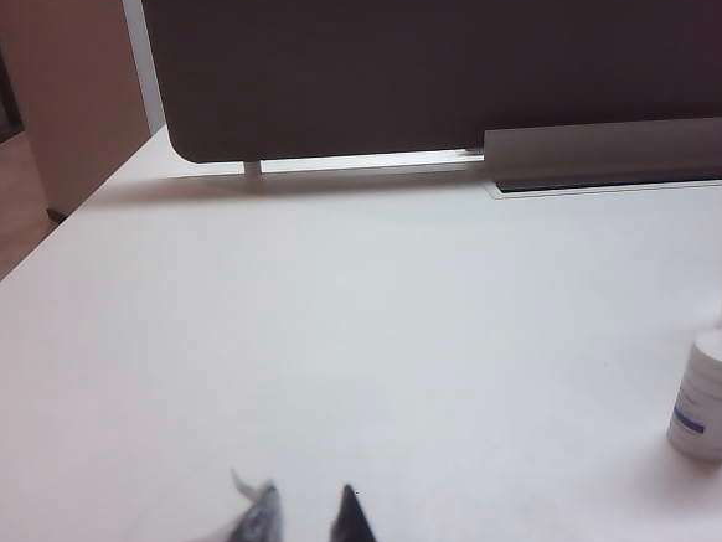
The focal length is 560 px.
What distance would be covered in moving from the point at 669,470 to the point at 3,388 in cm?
41.6

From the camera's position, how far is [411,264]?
1.722 feet

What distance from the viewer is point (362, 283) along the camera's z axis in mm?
496

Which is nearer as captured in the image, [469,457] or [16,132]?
[469,457]

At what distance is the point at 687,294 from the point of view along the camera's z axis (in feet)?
1.499

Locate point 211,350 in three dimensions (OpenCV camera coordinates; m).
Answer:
(-0.110, 0.058, 0.414)

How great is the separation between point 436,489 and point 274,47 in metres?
0.564

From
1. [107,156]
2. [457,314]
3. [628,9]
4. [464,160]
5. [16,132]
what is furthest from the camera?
[16,132]

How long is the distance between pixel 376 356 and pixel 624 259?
270 mm

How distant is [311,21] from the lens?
0.670 m

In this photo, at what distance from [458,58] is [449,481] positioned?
56.1 cm

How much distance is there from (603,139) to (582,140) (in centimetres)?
2.9

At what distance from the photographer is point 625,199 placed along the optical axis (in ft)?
2.139

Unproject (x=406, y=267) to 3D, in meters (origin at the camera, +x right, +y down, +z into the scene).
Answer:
(0.042, -0.003, 0.523)

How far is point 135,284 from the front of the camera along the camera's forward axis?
51.3 cm

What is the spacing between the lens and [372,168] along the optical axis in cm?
80.3

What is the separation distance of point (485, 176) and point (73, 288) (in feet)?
1.656

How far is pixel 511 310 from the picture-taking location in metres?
0.446

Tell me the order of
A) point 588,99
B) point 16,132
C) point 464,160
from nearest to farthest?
point 588,99, point 464,160, point 16,132

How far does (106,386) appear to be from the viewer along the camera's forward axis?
1.253ft

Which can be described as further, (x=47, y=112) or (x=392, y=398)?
(x=47, y=112)

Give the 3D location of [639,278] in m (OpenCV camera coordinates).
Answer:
(0.240, 0.006, 0.484)

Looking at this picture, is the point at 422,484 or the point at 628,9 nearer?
the point at 422,484
